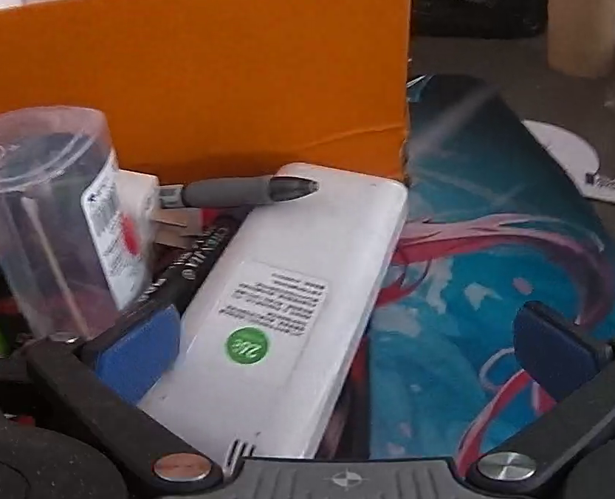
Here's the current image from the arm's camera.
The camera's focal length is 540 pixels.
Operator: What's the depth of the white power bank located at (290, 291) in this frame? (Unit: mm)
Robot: 176
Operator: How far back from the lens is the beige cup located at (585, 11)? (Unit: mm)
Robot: 349
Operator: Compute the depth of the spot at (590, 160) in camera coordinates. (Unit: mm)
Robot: 281
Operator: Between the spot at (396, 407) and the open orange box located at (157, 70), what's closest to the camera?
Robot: spot at (396, 407)
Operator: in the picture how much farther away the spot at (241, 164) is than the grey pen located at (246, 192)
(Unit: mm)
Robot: 49
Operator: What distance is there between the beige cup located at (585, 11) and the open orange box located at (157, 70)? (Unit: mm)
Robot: 318
